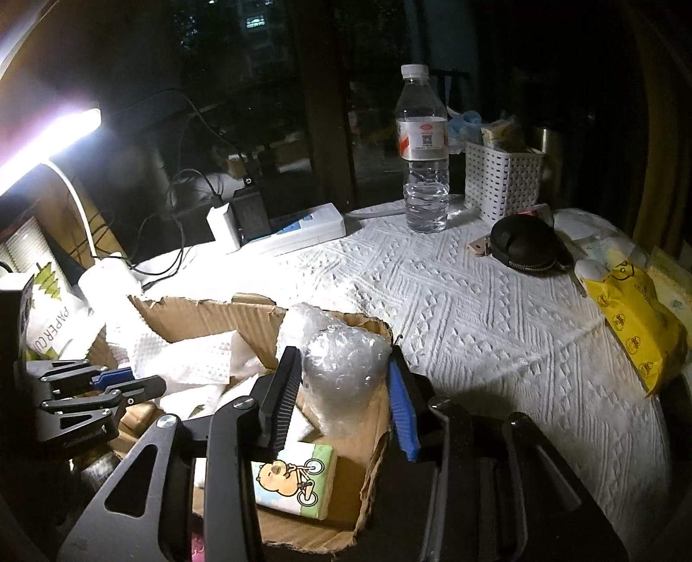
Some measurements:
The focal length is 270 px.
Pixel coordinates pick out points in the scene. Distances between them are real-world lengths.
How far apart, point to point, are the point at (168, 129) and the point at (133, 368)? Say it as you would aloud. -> thirty-four centimetres
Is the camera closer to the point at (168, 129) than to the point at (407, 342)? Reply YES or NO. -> NO
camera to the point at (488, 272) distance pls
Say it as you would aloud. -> twenty-seven centimetres
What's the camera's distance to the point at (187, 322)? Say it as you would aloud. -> twenty-one centimetres
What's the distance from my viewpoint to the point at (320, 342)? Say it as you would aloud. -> twelve centimetres
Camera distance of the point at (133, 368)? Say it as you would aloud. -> sixteen centimetres
